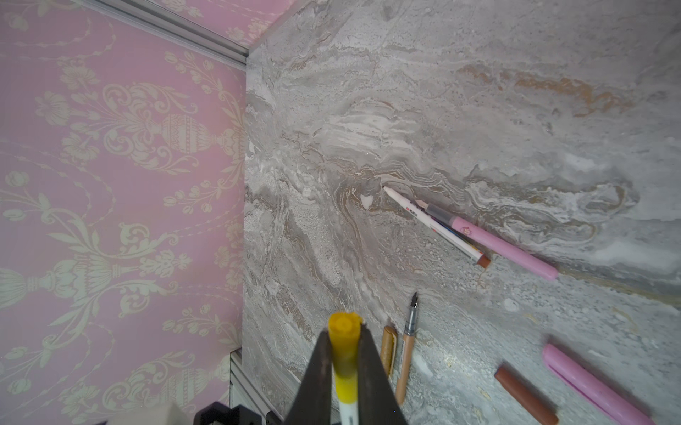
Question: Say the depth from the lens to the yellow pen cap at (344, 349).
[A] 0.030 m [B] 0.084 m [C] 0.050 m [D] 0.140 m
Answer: B

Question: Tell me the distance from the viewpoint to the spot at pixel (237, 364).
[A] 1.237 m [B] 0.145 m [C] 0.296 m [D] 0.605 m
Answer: D

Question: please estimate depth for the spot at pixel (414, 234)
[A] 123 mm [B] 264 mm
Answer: B

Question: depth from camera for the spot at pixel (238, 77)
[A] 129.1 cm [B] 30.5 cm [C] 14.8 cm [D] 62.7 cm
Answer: D

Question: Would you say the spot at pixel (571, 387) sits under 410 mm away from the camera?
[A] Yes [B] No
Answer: A

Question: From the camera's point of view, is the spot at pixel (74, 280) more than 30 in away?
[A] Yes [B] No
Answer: B

